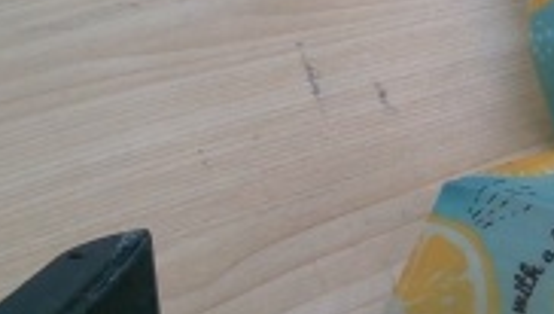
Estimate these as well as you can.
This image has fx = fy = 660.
Operator: Depth-wise, which is further back, pixel (269, 169) or pixel (470, 242)?
Robot: Pixel (269, 169)
Operator: Give the depth of pixel (123, 272) relative to the camera. A rough figure will do. Don't use digits.
Robot: Nine centimetres
Operator: In terms of depth, which comes first from the camera: pixel (202, 233) or pixel (531, 288)?
Robot: Pixel (531, 288)
Operator: How far into the scene is pixel (220, 77), counting from the camera? A rough figure will do. Don't use digits.
Robot: Twenty-five centimetres
